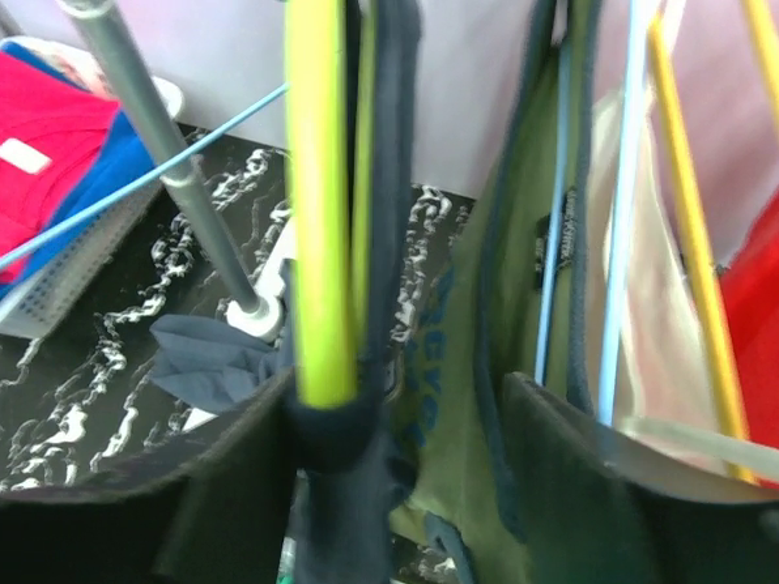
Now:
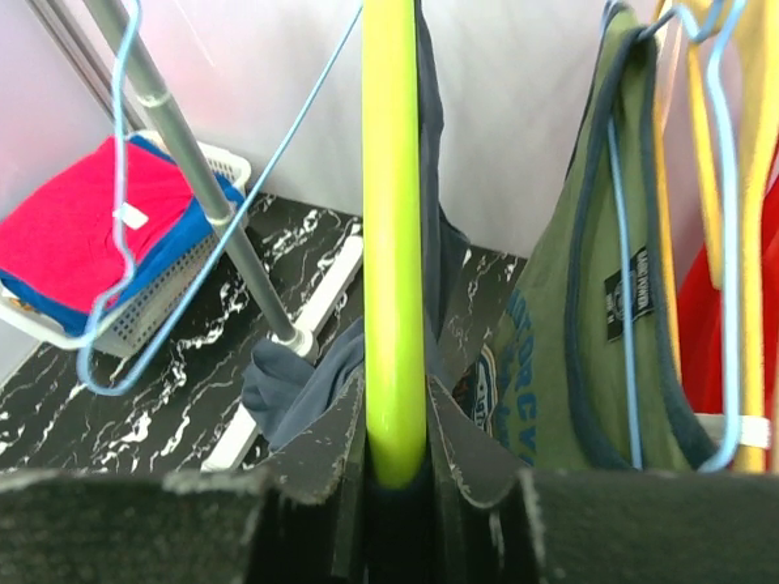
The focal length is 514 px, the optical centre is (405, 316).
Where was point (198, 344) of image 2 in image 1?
[132, 317]
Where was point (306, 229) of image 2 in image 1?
[252, 172]
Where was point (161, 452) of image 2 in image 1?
[103, 453]
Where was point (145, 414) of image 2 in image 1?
[75, 408]
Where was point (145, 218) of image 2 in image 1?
[45, 159]
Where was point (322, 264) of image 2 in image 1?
[276, 215]
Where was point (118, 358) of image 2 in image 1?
[25, 340]
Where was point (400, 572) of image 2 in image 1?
moved
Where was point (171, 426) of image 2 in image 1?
[113, 420]
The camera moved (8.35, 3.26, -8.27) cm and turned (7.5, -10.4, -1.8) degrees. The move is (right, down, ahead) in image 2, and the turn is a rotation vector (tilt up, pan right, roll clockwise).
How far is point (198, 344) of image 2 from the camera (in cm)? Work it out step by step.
In image 1: (132, 317)
Lens distortion: small
With the camera's turn undone = (132, 317) rotated by (-7.5, 10.4, 1.8) degrees = (240, 376)
Disparity in x = 240 − 198 = 42 px
Pixels from centre = 240 − 405 = -165 px
Depth = (focal length × move right − pixels from centre × move ahead) ÷ disparity = (514 × 8.35 − (-165) × (-8.27)) ÷ 42 = (4291.9 − 1364.55) ÷ 42 = 2927.35 ÷ 42 = 69.7 cm
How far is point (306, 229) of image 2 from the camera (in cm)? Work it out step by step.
In image 1: (252, 172)
Lens distortion: small
With the camera's turn undone = (252, 172) rotated by (-7.5, 10.4, 1.8) degrees = (355, 243)
Disparity in x = 355 − 306 = 49 px
Pixels from centre = 355 − 405 = -50 px
Depth = (focal length × move right − pixels from centre × move ahead) ÷ disparity = (514 × 8.35 − (-50) × (-8.27)) ÷ 49 = (4291.9 − 413.5) ÷ 49 = 3878.4 ÷ 49 = 79.2 cm
